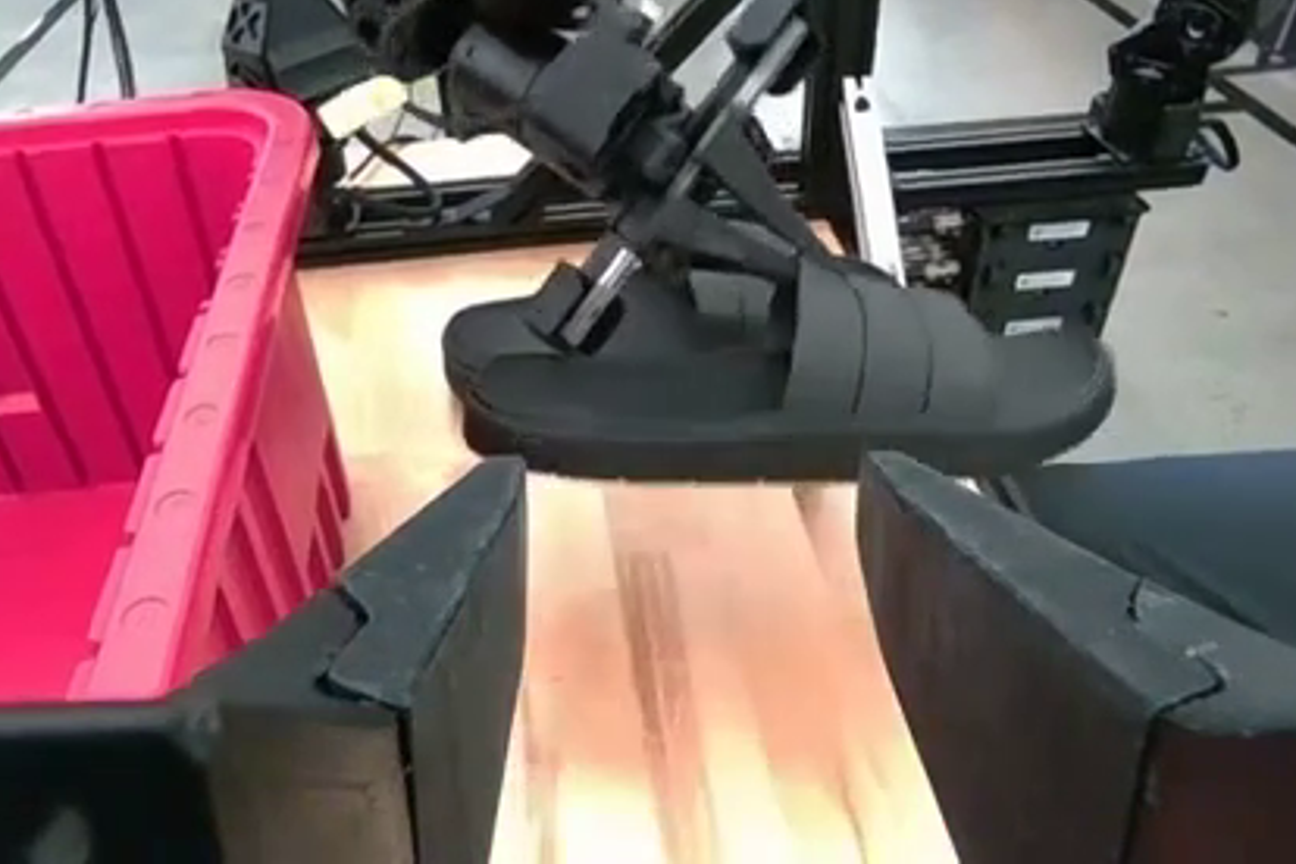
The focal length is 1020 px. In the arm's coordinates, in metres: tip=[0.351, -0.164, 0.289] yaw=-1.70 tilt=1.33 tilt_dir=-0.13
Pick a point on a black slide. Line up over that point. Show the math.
Black slide: at (809, 377)
Going straight down, the gripper lands: below the image
Error right in the image ≈ 0.067 m
Error up in the image ≈ 0.227 m
Image right, in the arm's axes = (cos(yaw), sin(yaw)) = (cos(-1.70), sin(-1.70)) = (-0.129, -0.992)
Image up, in the arm's axes = (-sin(yaw), cos(yaw)) = (0.992, -0.129)
Move = error right × image right + error up × image up = 0.067 × (-0.129, -0.992) + 0.227 × (0.992, -0.129) = (0.217, -0.096) m
Goal = tip + move = (0.351, -0.164) + (0.217, -0.096) = (0.568, -0.260) m
Distance to move = √(0.217² + (-0.096)²) = 0.237 m
Lined up before moving (within 0.02 m)? 0.237 ≥ 0.02, so no
